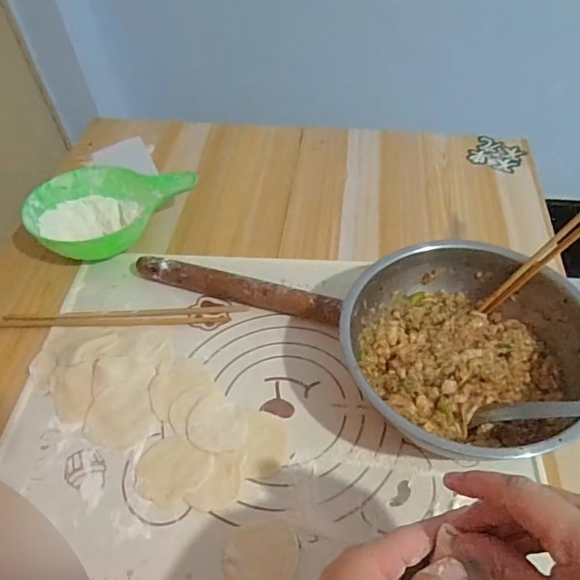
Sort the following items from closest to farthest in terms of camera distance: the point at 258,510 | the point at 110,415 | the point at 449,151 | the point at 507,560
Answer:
the point at 507,560 < the point at 258,510 < the point at 110,415 < the point at 449,151

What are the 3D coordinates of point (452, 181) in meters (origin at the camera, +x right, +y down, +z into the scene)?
(0.234, -0.154, 0.706)

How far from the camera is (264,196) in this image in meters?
0.69

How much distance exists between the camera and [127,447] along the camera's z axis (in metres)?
0.45

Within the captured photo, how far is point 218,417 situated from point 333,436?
4.35 inches

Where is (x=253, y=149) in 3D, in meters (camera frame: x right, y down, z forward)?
(-0.054, -0.210, 0.760)

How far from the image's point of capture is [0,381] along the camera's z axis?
19.88 inches

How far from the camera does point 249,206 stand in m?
0.68

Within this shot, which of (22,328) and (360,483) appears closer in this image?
(360,483)

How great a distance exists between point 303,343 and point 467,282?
0.19 metres

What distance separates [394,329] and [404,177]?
29.6 centimetres

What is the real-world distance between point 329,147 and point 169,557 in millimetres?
602

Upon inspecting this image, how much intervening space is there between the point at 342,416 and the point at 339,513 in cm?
9.2

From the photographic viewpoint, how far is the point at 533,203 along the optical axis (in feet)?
2.18

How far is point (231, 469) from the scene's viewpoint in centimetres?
42.8

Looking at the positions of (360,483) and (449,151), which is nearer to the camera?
(360,483)

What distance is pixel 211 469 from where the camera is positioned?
0.43 metres

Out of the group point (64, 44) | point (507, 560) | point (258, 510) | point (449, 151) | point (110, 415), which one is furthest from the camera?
point (64, 44)

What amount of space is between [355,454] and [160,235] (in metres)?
0.38

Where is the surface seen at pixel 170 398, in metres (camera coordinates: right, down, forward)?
(-0.117, 0.107, 0.475)

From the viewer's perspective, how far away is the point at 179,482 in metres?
0.42

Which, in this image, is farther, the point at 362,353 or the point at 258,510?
the point at 362,353

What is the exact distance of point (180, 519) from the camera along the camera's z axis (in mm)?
402
